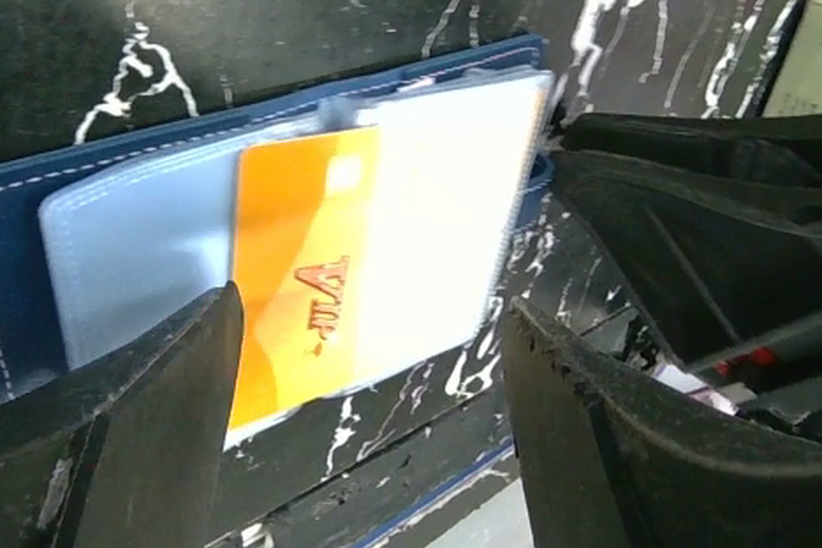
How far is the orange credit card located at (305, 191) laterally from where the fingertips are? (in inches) 0.5 in left
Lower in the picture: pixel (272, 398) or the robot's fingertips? pixel (272, 398)
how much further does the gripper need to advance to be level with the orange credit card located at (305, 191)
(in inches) about 0.8 in
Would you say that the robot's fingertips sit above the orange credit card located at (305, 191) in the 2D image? no
